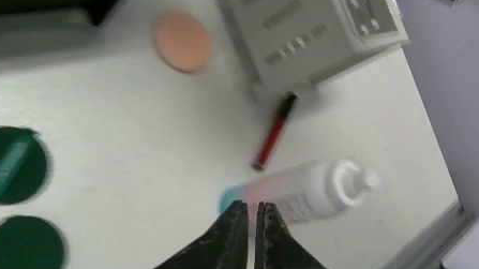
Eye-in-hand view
Q1. Towing the small white bottle at (311,193) and the red pencil-like tube away from the lens together, is the small white bottle at (311,193) the trailing one?
A1. yes

Q2. In a horizontally mirrored copy of this shot, the peach puff sits on which side of the small white bottle at (311,193), right or left?
A2. right

Q3. Suppose a radar at the camera lens pinged once. Would the echo off the small white bottle at (311,193) arrive after the echo off the red pencil-like tube?
A3. no

Q4. Packing a shelf left to right in the order shown in the photo, does the peach puff go in before or after the red pencil-like tube?
A4. before

